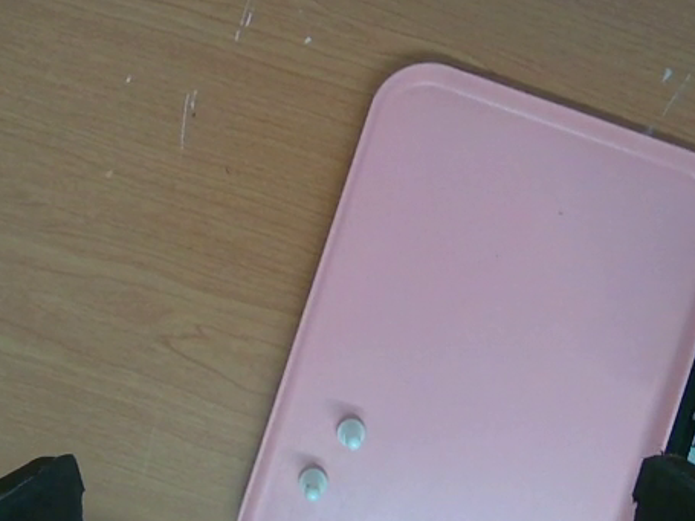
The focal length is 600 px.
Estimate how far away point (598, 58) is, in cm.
34.7
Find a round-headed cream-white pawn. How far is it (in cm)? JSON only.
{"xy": [352, 431], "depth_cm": 33.5}
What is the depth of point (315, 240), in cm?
34.0
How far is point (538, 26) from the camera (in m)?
0.345
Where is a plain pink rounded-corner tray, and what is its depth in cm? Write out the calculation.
Location: (515, 286)
Opposite edges: (306, 309), (669, 427)
Size in pixels = sqrt((669 - 306)^2 + (427 - 309)^2) = 382 px
Actual size: about 21.9 cm
Depth = focal length * actual size / size in pixels = 600 * 21.9 / 382 = 34.4 cm
